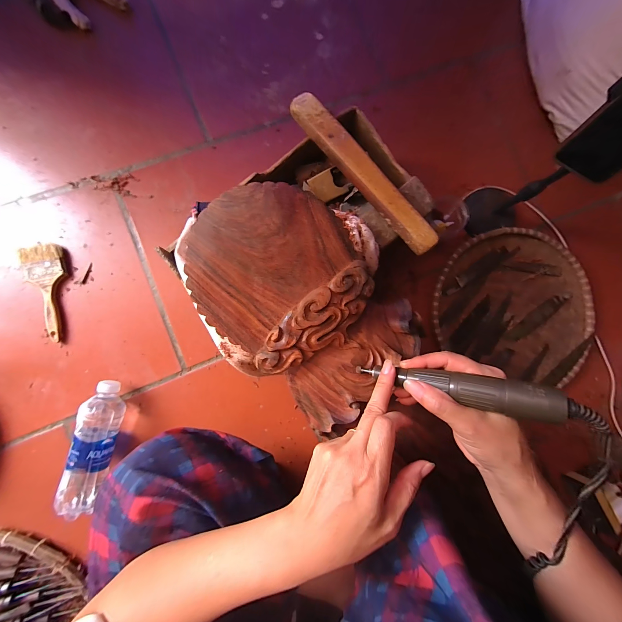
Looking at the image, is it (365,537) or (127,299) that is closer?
(365,537)

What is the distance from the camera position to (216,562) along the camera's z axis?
0.222m

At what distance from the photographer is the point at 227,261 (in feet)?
0.866

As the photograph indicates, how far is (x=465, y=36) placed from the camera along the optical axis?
59.1 centimetres

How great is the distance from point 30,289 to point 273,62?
2.150 feet

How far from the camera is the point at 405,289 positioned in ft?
1.782

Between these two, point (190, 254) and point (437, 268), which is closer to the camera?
point (190, 254)

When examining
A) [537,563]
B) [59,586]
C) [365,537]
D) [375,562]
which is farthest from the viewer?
[59,586]

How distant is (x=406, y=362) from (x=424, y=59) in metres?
0.712

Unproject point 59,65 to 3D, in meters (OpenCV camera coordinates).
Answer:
(-0.484, -0.473, 0.503)

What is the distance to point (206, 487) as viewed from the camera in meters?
0.313

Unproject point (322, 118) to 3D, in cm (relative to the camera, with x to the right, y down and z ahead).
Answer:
(1.7, -29.3, 39.8)

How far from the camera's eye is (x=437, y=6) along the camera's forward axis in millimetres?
588

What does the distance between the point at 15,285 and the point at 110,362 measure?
21.8 centimetres

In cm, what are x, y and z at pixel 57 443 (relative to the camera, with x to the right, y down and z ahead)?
(-45.8, 24.0, 47.2)

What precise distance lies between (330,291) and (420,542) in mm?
229

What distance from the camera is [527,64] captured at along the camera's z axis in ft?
1.963

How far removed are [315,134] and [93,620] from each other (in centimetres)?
59.0

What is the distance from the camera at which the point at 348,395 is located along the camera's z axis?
282 mm

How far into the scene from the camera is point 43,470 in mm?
472

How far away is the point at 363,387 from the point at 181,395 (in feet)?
1.228

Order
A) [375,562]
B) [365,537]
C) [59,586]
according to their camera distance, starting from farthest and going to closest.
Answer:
[59,586], [375,562], [365,537]

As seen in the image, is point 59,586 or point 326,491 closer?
point 326,491
